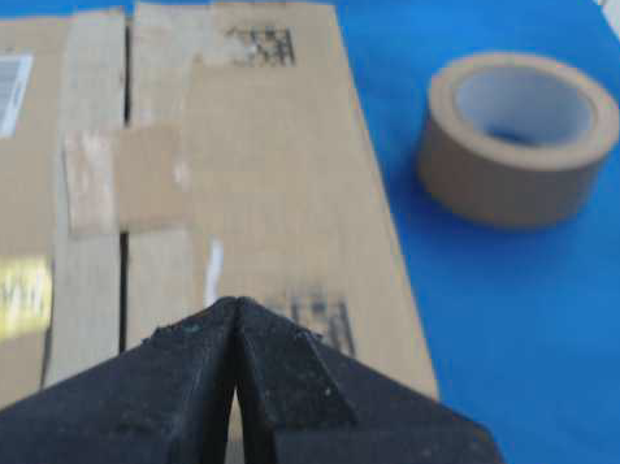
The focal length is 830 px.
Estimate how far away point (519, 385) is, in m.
0.39
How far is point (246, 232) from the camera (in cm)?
30.0
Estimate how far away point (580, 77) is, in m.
0.47
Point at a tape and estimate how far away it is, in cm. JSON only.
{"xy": [520, 128], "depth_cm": 50.0}
